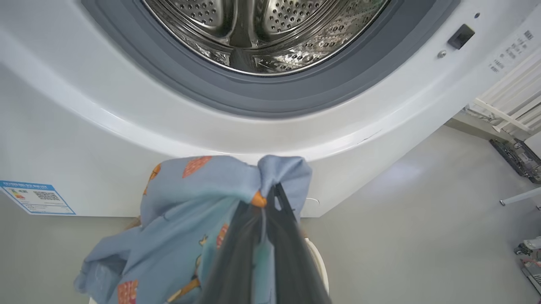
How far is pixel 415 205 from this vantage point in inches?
28.40

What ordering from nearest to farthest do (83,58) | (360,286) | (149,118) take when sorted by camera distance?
(83,58)
(149,118)
(360,286)

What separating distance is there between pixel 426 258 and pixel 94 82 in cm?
83.3

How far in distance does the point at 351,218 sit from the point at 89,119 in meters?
0.611

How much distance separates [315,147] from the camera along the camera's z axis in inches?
12.38

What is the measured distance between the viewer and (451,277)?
56.4cm

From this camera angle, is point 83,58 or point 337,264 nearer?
point 83,58

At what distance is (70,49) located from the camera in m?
0.165

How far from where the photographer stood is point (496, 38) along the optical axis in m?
0.201

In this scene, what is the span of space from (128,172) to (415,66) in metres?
0.389

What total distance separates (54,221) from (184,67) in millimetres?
387

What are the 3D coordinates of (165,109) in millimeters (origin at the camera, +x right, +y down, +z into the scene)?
(-116, -42, 233)

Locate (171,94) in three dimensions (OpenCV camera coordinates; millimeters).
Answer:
(-103, -55, 219)

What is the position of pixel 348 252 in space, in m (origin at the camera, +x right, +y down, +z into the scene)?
(0.199, 0.266, 0.517)

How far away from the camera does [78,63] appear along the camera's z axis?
176 mm

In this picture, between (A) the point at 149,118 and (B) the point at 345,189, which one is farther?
(B) the point at 345,189

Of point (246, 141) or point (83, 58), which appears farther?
point (246, 141)

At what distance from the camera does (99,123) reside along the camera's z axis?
21.5 cm

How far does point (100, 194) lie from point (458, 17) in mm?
520

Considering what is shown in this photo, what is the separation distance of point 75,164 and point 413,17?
0.430m

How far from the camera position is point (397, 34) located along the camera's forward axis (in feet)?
0.708

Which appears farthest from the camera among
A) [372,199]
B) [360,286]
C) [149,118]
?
[372,199]

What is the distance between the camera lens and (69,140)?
0.226 metres
